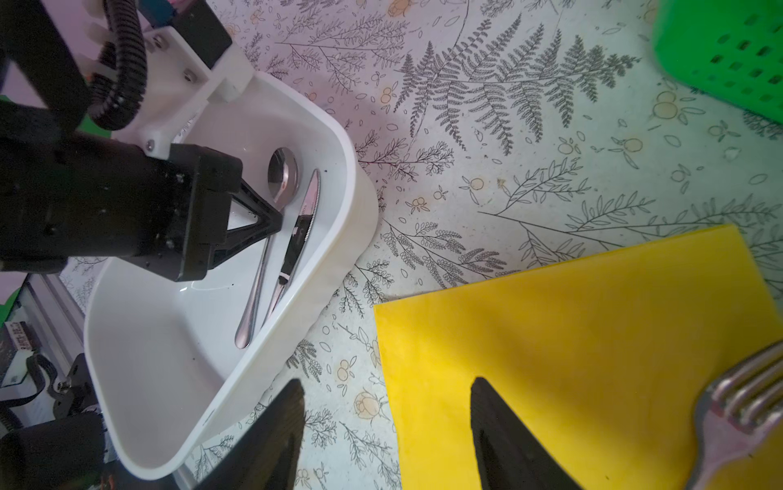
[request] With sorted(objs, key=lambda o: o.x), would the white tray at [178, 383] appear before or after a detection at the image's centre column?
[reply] before
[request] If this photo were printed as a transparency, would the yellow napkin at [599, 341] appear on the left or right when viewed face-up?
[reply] right
